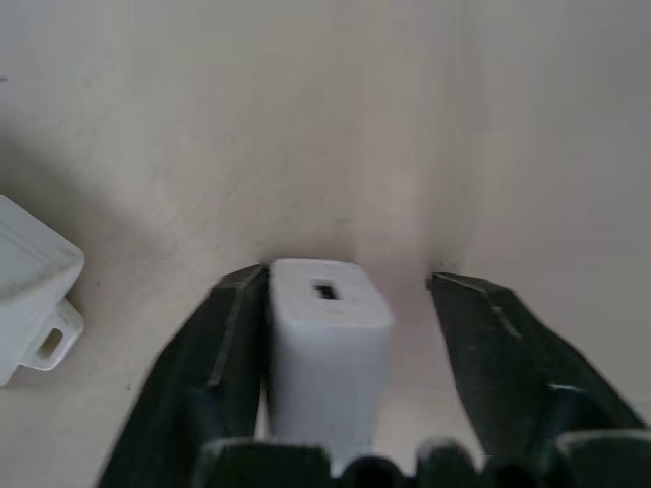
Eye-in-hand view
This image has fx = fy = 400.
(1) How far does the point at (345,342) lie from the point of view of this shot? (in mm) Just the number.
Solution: 77
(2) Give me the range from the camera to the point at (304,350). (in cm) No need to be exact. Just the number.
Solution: 8
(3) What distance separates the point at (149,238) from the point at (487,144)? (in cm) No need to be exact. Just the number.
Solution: 9
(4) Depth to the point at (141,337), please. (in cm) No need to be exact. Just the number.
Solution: 11
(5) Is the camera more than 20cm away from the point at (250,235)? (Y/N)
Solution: N.
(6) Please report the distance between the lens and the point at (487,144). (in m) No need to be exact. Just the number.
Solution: 0.10
